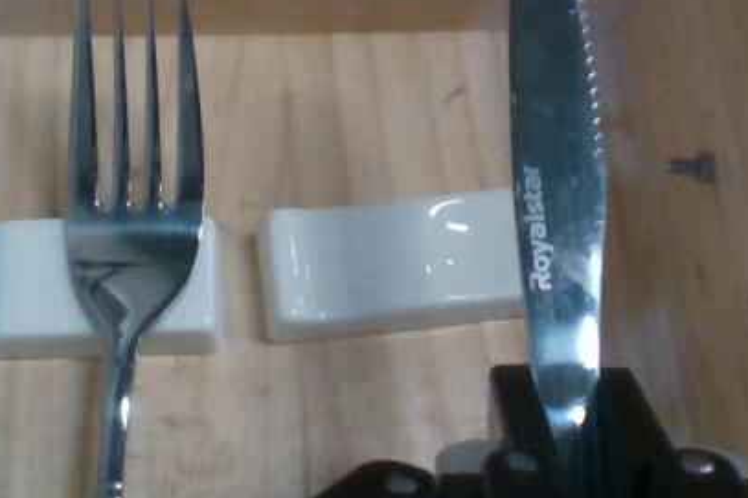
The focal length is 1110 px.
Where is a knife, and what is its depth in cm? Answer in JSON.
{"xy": [555, 177], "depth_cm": 18.3}
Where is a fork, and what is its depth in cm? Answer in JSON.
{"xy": [133, 234], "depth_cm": 26.6}
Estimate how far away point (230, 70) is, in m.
0.315
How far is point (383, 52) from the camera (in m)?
0.322
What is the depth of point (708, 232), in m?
0.272
